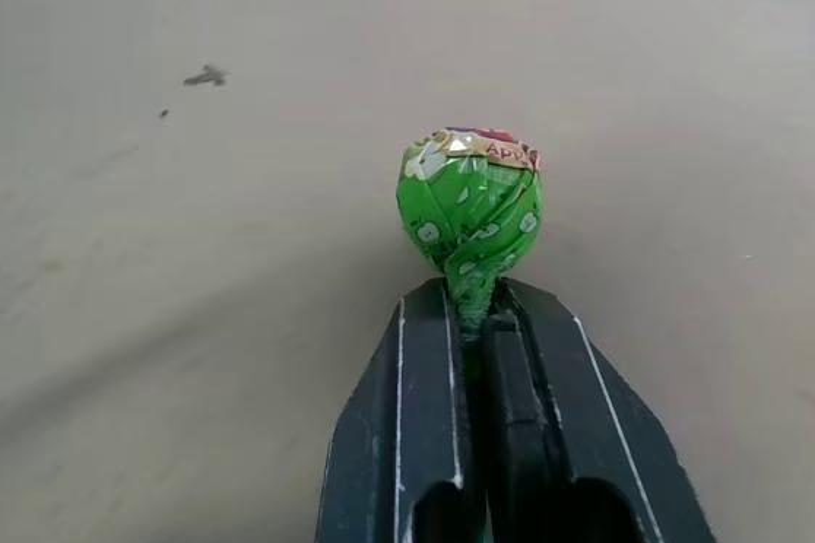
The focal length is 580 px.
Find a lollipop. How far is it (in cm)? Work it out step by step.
Position in the image: (471, 215)
Endpoints: (436, 131), (514, 265)
Size in pixels = √((514 - 436)² + (265 - 131)²) = 155 px
True size ≈ 2.4 cm
Depth = focal length × true size / size in pixels = 580 × 2.4 / 155 = 9.0 cm
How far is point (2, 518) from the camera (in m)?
0.078
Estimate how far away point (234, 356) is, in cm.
9.3
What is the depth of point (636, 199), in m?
0.112
